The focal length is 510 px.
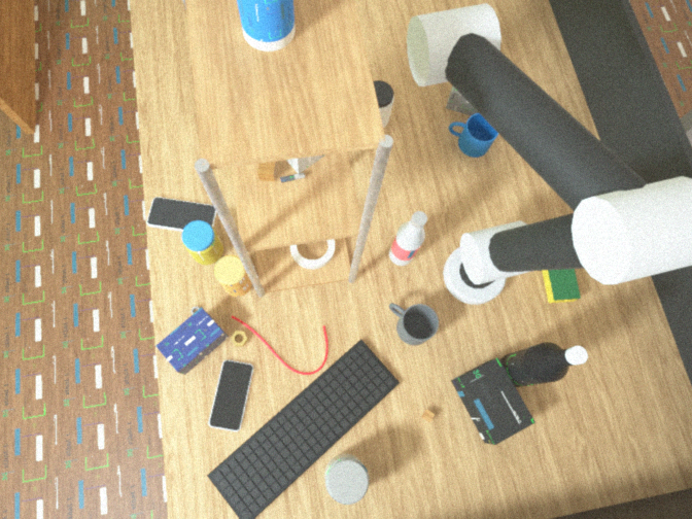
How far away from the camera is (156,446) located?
184.6 centimetres

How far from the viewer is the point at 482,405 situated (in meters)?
1.06

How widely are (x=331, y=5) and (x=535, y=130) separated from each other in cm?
31.6

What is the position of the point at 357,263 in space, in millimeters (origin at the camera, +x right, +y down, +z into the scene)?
(25, 8, 1045)

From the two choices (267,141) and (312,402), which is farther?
(312,402)

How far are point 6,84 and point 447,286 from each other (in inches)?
76.56

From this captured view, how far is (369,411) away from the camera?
110.5 centimetres

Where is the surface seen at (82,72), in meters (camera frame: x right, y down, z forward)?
(-1.199, -0.852, 2.296)

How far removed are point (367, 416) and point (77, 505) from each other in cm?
130.2

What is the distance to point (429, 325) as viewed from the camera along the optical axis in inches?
46.34

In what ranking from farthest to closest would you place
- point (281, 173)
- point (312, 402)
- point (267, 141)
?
point (312, 402) > point (281, 173) > point (267, 141)

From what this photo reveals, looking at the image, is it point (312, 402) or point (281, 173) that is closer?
point (281, 173)

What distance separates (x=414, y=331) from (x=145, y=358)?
4.006 ft

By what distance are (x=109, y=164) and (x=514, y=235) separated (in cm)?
186.7

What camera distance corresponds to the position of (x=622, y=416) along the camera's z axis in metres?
1.14

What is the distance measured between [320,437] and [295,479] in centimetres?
9.9

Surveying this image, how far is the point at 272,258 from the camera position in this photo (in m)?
1.20

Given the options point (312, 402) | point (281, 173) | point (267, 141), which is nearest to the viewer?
point (267, 141)

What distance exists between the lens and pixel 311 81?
61.8 centimetres

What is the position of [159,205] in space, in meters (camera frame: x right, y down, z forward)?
(-0.454, -0.131, 1.226)

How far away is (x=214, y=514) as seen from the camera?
104.0cm

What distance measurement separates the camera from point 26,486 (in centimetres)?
178.4
